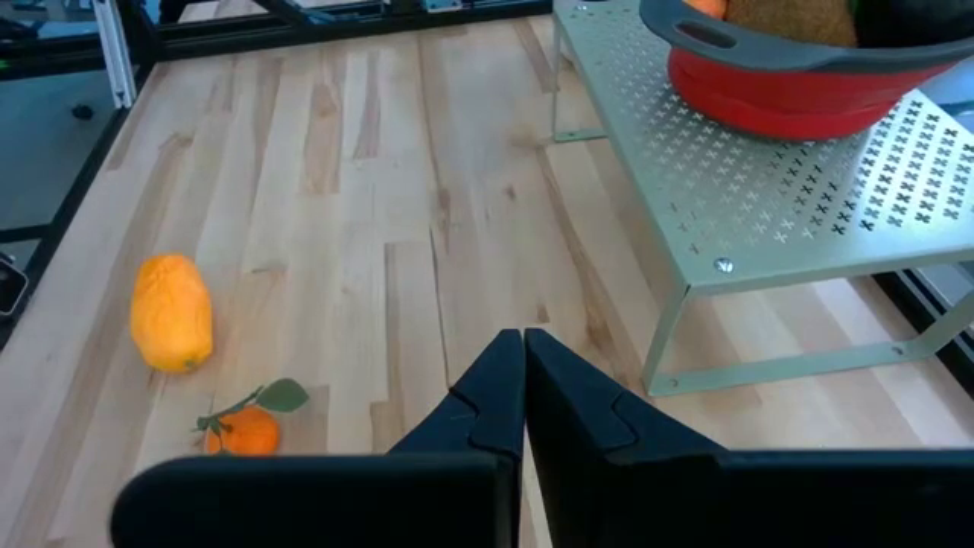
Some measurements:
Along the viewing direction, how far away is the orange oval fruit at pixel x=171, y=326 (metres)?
About 0.364 metres
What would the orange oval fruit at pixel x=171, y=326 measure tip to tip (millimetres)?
About 95 millimetres
